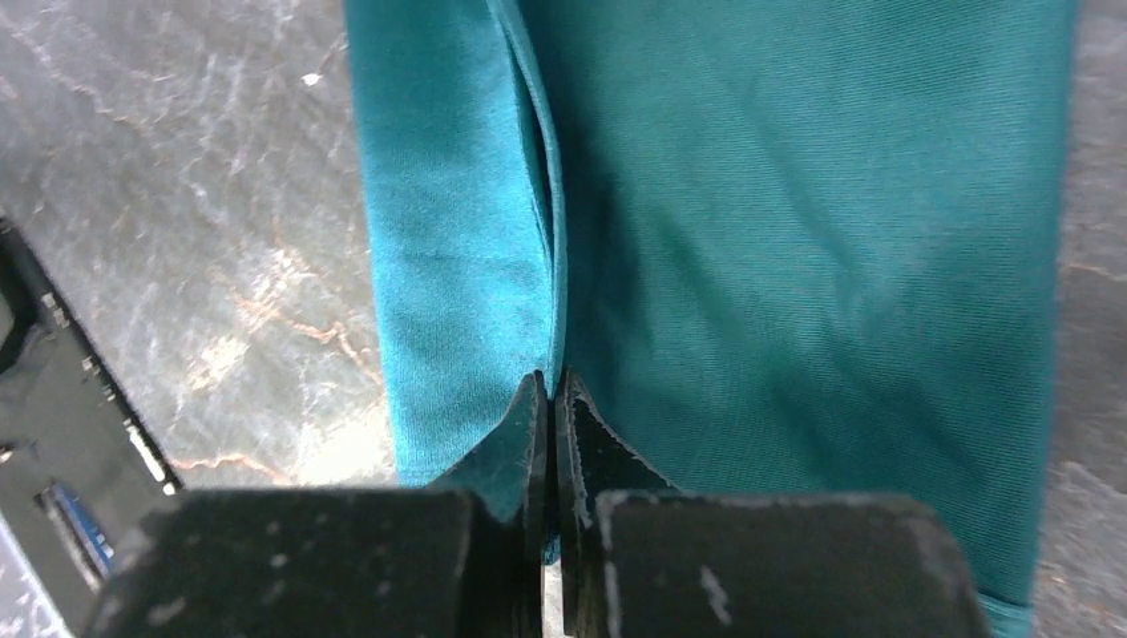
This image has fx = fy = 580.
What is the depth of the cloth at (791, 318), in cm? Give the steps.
Physical size: about 16.2 cm
Opposite edges: (379, 318), (1051, 318)
Size in pixels = 1051 - 379 = 672 px
Depth = focal length * physical size / size in pixels = 580 * 16.2 / 672 = 14.0 cm
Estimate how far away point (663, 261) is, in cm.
14.2
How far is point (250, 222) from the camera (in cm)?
19.9
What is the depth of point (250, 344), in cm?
20.7
